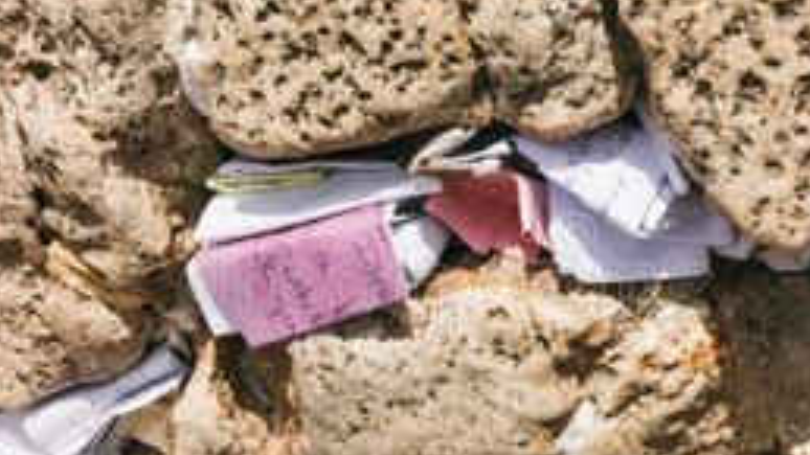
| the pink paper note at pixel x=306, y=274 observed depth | 56.2 cm |
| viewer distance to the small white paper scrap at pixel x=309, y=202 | 56.1 cm |
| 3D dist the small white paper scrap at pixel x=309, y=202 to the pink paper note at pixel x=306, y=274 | 2.5 cm |
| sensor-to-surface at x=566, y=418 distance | 56.8 cm |
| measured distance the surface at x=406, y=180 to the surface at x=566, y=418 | 10.1 cm |
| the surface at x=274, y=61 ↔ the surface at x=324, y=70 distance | 1.7 cm |
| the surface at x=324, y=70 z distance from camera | 52.5 cm |
